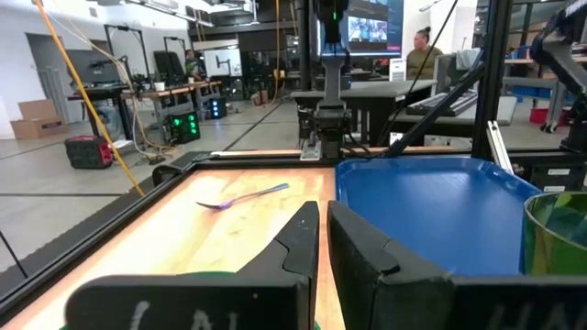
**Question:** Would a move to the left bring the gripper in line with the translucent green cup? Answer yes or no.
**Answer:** no

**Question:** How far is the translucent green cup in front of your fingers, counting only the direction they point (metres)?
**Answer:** 0.081 m

